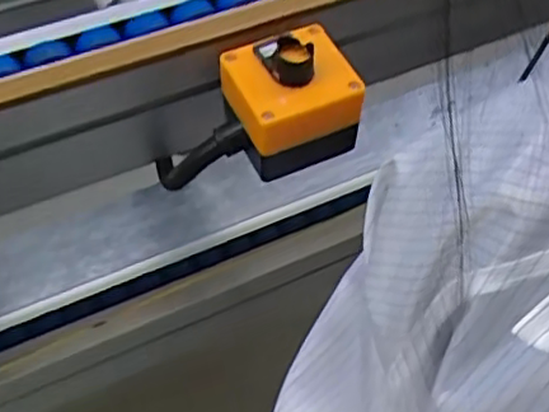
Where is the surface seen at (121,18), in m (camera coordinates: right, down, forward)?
(-0.118, -0.144, 0.555)

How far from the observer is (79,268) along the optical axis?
823 millimetres

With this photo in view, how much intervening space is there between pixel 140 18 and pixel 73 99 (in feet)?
0.355

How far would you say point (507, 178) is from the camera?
262 millimetres

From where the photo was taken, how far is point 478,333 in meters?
0.274

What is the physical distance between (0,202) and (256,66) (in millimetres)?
214

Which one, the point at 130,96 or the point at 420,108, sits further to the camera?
the point at 420,108

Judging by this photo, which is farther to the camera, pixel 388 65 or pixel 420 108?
pixel 420 108

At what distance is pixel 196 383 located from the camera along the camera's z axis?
1.203m

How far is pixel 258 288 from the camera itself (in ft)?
2.712

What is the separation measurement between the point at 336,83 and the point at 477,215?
231mm

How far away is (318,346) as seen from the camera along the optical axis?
0.416 m

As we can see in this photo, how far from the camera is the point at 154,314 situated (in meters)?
0.760

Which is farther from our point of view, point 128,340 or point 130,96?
point 128,340

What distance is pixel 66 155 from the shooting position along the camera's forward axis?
1.737ft

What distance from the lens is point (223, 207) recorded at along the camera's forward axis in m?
0.886

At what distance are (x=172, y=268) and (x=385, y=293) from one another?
55.3cm

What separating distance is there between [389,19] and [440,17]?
0.070 metres

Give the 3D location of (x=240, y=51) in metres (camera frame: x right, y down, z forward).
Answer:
(-0.024, -0.108, 0.502)

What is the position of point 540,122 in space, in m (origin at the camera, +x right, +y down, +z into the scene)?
(0.099, -0.031, 0.264)

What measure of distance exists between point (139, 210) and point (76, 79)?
0.409 metres

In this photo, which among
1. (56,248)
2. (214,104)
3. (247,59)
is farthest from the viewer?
(56,248)

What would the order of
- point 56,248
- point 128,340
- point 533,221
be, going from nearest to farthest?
point 533,221 → point 128,340 → point 56,248
